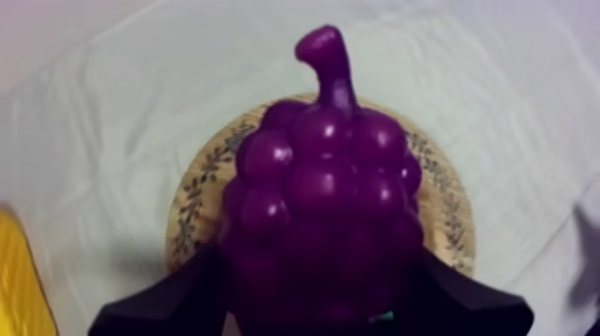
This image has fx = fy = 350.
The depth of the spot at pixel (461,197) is 354 mm.
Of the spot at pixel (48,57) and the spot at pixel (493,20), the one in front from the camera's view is the spot at pixel (48,57).
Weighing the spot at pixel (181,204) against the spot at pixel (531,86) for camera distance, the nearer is the spot at pixel (181,204).
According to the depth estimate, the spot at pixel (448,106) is 397 mm from the camera.
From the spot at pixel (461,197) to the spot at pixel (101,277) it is 410 mm.
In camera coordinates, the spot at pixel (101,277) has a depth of 324 mm.
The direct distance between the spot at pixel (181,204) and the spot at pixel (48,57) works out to 317 mm.
